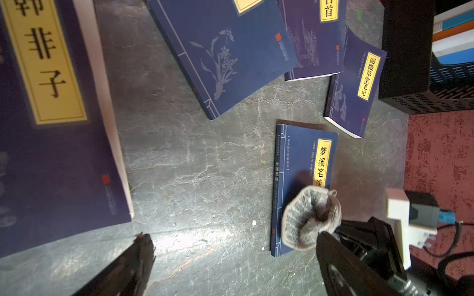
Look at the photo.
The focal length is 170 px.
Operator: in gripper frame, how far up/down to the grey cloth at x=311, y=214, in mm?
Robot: down by 114 mm
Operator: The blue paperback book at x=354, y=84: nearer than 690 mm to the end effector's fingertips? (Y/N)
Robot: Y
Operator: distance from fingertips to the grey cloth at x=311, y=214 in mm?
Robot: around 205 mm
